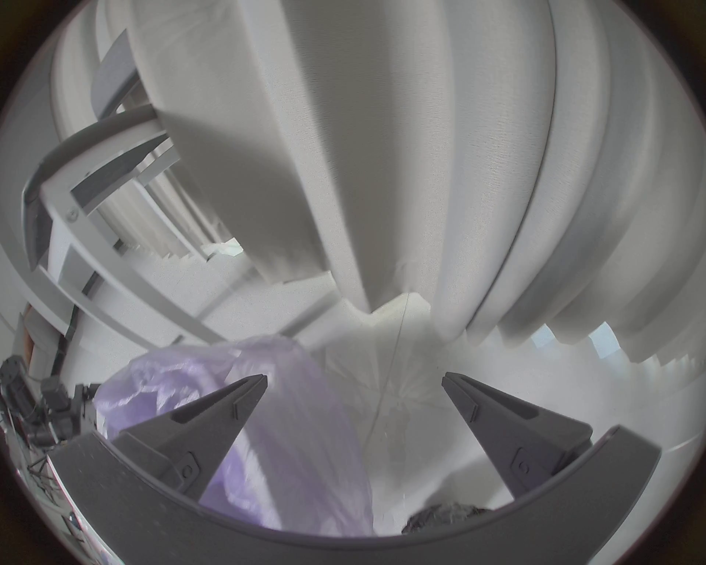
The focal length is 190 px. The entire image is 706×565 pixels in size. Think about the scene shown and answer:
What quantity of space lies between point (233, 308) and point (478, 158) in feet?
1.73

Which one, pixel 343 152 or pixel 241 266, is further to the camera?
pixel 241 266

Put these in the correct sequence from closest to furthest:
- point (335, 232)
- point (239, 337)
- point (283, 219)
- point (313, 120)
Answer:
1. point (313, 120)
2. point (335, 232)
3. point (283, 219)
4. point (239, 337)

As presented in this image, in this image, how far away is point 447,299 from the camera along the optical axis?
9.15 inches

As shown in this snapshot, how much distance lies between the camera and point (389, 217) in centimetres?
21.3

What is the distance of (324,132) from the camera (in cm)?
12.3

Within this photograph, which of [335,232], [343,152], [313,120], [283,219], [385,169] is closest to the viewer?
[313,120]

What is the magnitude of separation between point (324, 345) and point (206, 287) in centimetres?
45.1

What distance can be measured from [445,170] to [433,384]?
298 millimetres

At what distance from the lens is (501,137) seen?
0.08 metres

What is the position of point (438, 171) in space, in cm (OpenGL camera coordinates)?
(8.4, 10.7, -15.7)

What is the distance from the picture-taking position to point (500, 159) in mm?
89

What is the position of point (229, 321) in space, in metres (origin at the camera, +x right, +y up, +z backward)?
(-0.294, -0.090, -0.408)

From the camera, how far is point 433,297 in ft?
0.93

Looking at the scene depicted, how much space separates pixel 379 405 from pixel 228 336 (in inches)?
13.92

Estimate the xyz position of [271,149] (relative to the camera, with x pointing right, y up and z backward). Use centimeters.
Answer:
(-11.0, 18.6, -21.8)

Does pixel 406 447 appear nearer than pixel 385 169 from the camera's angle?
No

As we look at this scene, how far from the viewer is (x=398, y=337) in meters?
0.33

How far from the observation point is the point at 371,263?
253 millimetres

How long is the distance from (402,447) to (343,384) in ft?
0.45

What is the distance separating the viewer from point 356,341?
1.126ft

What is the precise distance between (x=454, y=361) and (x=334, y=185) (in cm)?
31.5
